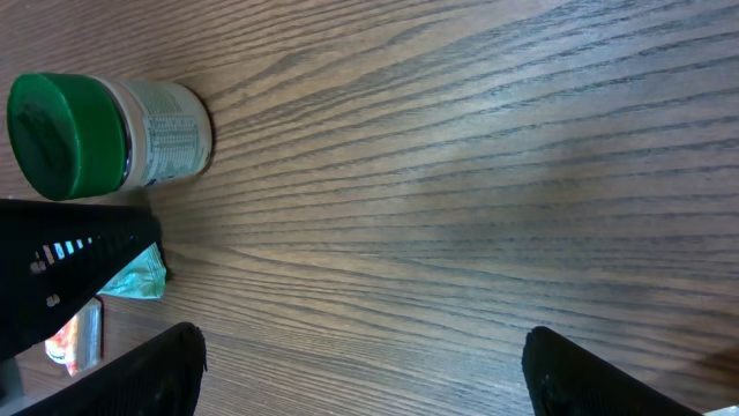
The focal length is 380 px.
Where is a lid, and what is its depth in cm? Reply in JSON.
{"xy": [65, 121], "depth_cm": 17.7}
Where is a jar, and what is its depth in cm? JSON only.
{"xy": [111, 134], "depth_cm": 18.8}
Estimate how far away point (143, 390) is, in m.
0.071
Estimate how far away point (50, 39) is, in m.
0.311
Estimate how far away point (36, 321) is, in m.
0.192
